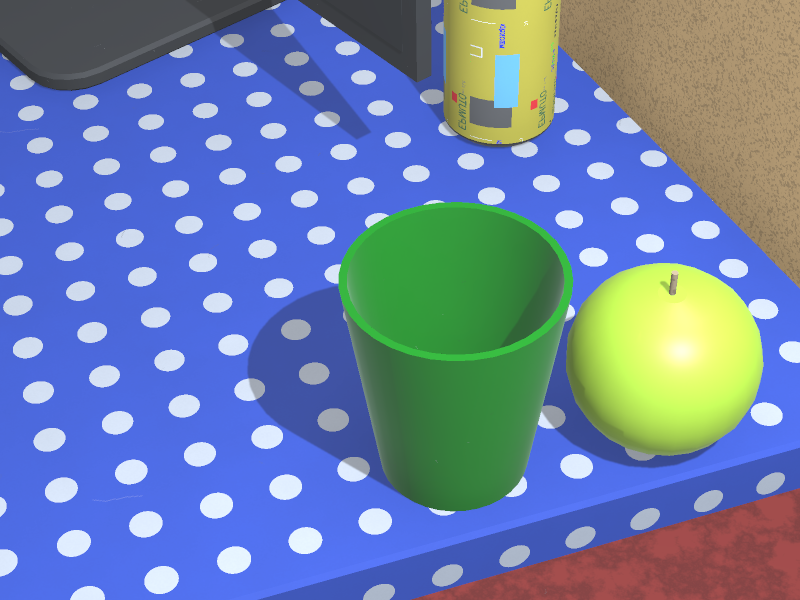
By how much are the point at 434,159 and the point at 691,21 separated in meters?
0.136

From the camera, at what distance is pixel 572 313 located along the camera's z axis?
0.677m

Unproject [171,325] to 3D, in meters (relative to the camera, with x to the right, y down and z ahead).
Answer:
(-0.096, 0.011, 0.676)

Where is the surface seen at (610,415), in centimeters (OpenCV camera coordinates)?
(7.7, 4.2, 58.9)

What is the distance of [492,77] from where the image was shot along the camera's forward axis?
28.67 inches

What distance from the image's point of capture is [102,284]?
2.281ft

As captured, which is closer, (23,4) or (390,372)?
(390,372)

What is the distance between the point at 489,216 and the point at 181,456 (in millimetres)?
153

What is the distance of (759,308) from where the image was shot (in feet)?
2.222

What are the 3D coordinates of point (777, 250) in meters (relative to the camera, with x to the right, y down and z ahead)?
(0.163, -0.021, 0.692)

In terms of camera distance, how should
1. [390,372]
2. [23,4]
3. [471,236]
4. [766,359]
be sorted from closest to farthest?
[390,372]
[471,236]
[766,359]
[23,4]

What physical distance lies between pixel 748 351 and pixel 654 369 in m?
0.038

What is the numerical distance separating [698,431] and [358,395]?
13.9 cm

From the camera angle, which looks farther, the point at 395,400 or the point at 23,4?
the point at 23,4

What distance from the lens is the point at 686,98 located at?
2.367ft

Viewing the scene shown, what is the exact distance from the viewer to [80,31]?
0.819m

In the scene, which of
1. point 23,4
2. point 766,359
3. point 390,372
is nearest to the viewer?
point 390,372

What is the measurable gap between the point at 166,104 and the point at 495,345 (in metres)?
0.257

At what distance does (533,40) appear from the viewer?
71.8 centimetres

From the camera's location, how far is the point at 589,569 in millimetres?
1732

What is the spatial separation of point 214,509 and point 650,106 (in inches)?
11.56

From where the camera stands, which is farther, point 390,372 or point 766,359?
point 766,359

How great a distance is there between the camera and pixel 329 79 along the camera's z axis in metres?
0.802
